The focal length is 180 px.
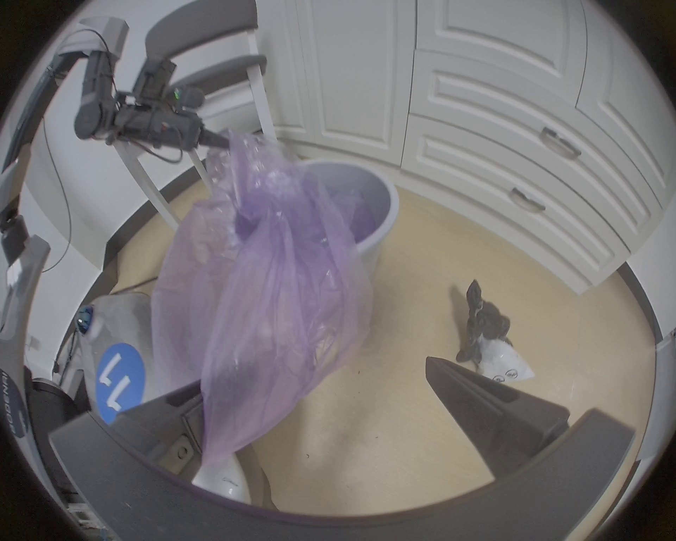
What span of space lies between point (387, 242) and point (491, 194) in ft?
1.141

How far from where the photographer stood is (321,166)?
290mm

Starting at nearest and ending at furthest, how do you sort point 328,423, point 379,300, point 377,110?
point 328,423 → point 379,300 → point 377,110

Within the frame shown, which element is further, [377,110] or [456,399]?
[377,110]

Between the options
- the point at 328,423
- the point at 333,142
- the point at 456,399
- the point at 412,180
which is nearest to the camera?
the point at 456,399

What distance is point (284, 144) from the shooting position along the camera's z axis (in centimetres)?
81.0

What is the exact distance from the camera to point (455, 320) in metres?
0.357

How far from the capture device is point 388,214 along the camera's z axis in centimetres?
20.0

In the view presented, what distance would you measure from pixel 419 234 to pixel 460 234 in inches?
5.48

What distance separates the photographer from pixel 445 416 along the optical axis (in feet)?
0.842

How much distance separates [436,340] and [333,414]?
25.1 centimetres

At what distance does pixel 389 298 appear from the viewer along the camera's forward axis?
400 millimetres

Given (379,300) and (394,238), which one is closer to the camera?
(379,300)

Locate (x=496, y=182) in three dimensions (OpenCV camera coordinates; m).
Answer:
(0.438, -0.244, 0.373)

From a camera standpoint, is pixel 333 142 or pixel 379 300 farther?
pixel 333 142

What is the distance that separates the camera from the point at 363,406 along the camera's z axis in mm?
286

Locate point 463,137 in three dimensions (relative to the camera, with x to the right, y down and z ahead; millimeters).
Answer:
(331, -351, 356)

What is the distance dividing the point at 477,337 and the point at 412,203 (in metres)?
0.458

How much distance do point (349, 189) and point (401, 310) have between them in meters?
0.270

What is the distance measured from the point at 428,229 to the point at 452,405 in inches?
20.79

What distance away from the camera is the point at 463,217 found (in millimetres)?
526

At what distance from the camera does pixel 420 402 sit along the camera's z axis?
0.280m

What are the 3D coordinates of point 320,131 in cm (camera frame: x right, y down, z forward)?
(-7.2, -56.8, 63.5)
